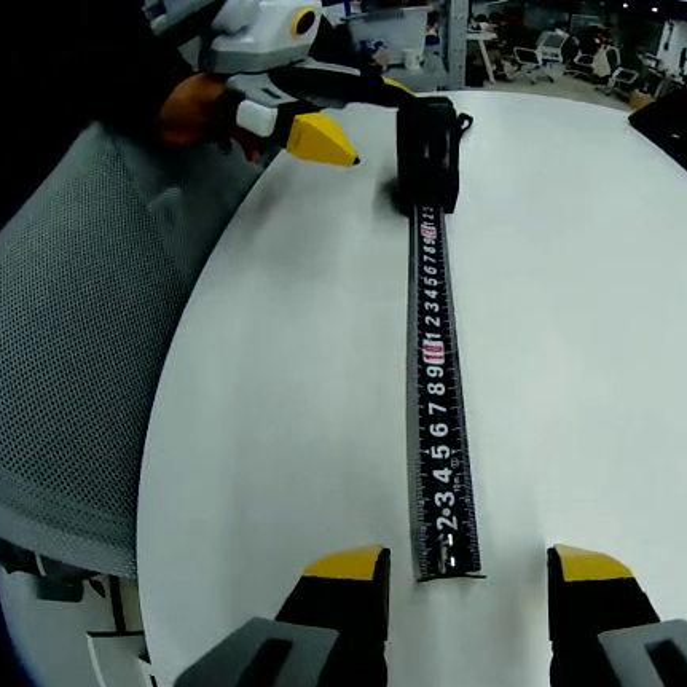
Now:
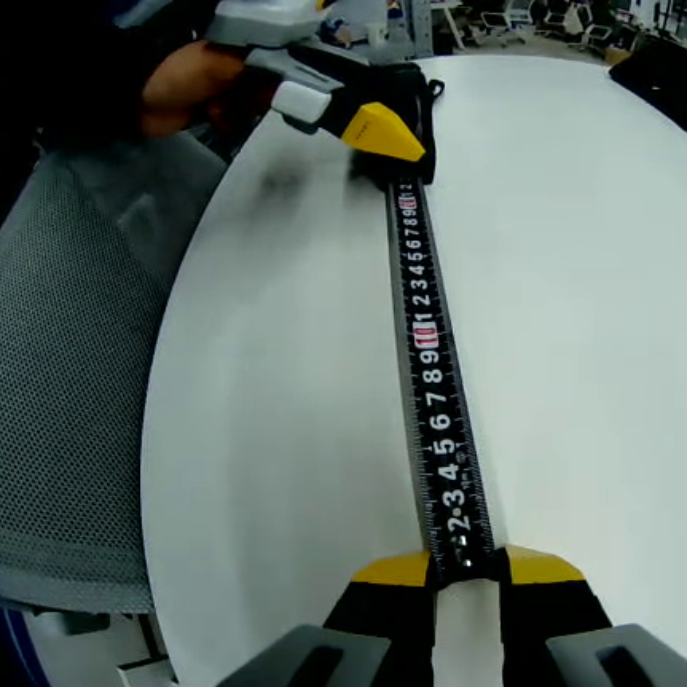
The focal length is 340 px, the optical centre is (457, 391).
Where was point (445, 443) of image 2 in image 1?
[442, 449]
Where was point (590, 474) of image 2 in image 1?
[577, 490]
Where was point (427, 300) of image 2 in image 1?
[438, 322]
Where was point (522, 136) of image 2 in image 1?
[538, 176]
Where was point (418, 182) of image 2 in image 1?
[439, 211]
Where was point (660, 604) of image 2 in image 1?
hidden
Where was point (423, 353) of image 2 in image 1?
[429, 367]
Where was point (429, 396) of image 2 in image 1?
[431, 406]
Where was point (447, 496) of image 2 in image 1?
[438, 497]
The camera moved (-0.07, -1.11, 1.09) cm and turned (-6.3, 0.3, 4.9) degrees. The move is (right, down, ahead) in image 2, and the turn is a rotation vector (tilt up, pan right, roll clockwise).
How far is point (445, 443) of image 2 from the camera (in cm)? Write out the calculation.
Match in image 1: (442, 449)
Lens distortion: small
With the camera's turn undone = (442, 449) rotated by (6.3, -0.3, -4.9) degrees = (444, 412)
Parallax in y = 412 - 443 = -31 px
Pixels from centre = 412 - 391 = 21 px
Depth = (focal length · move down - pixels from centre · move ahead) / parallax = (340 · (-1.11) - 21 · 1.09) / (-31) = (-377.4 - 22.89) / (-31) = -400.29 / (-31) = 12.9 cm
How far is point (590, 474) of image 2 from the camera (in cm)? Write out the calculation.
Match in image 1: (577, 490)
Lens distortion: too large to triangulate
Depth ≈ 13.4 cm
